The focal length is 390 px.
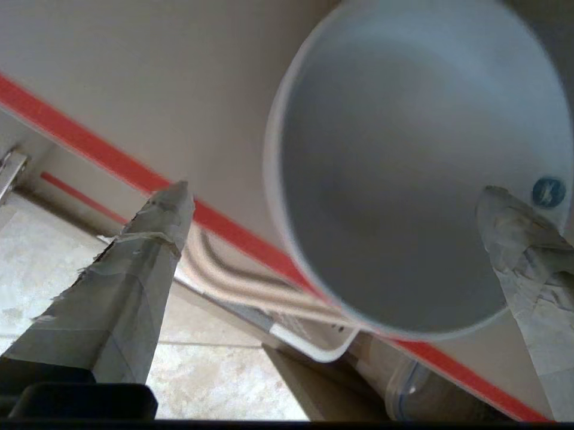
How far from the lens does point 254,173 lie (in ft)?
0.54

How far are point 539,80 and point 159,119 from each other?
14.3 cm

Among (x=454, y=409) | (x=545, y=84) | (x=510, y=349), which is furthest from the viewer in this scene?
(x=454, y=409)

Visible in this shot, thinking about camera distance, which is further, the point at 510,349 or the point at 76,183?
the point at 76,183

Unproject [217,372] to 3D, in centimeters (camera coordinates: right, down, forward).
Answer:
(-11.8, 26.7, 66.0)

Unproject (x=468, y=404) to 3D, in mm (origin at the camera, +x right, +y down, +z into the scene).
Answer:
(224, 234, 463)

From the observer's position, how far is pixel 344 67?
14.8cm

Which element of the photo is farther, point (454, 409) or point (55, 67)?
point (454, 409)

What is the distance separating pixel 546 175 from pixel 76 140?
17.7 centimetres

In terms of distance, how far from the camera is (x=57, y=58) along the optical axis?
5.62 inches

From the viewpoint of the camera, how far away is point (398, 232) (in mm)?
160

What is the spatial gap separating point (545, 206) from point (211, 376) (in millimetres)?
626

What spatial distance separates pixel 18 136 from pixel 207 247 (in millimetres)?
279

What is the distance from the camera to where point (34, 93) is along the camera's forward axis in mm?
142

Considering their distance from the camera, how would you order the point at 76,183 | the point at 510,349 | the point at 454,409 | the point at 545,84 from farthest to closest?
the point at 76,183
the point at 454,409
the point at 510,349
the point at 545,84

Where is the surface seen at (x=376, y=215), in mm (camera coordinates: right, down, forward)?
(38, 0, 164)

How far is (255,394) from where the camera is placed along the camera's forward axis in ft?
2.23

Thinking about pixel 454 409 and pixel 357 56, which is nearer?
pixel 357 56

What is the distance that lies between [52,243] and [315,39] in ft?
1.94

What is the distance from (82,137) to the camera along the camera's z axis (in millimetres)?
148

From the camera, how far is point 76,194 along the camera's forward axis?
0.52 m

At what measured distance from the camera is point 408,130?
0.16 meters

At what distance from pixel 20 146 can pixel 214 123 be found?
0.36 metres
